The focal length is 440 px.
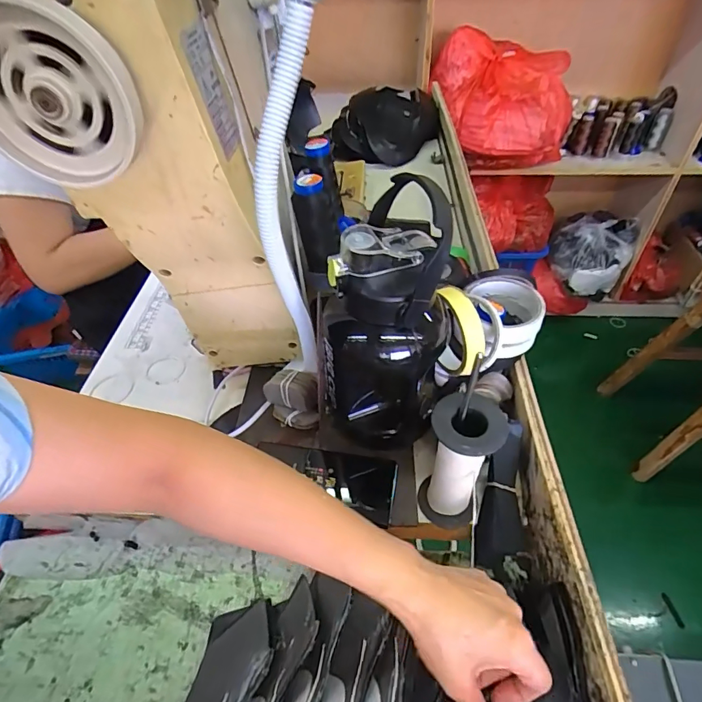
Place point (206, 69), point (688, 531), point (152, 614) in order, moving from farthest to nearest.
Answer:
point (688, 531)
point (152, 614)
point (206, 69)

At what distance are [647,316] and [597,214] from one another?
472 mm

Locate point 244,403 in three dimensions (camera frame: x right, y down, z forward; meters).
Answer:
(-0.132, 0.066, 0.551)

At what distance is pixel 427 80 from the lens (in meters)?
1.349

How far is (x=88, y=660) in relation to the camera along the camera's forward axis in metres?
0.396

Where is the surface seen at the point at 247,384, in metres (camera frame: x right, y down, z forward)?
(-0.134, 0.043, 0.576)

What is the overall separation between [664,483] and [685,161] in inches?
40.01

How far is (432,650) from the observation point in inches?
11.80

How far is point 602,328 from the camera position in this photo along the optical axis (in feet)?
5.878

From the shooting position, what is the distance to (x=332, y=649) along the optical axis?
1.106 feet

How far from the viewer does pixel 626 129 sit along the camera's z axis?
4.818 feet

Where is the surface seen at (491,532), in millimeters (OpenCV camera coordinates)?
(132, 171, 420)

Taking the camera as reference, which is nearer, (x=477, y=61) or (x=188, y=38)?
(x=188, y=38)

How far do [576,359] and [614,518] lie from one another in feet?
2.315

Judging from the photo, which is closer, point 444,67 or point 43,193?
point 43,193

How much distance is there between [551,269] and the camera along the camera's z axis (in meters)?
1.709

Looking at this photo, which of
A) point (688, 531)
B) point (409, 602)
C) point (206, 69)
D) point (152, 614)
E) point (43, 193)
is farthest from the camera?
point (688, 531)

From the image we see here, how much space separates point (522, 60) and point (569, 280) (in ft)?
2.413

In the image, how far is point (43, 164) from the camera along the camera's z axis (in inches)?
12.92

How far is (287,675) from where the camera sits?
339 millimetres

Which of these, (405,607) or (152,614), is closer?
(405,607)

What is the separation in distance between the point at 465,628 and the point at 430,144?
3.513 feet

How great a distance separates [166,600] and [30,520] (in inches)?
7.34
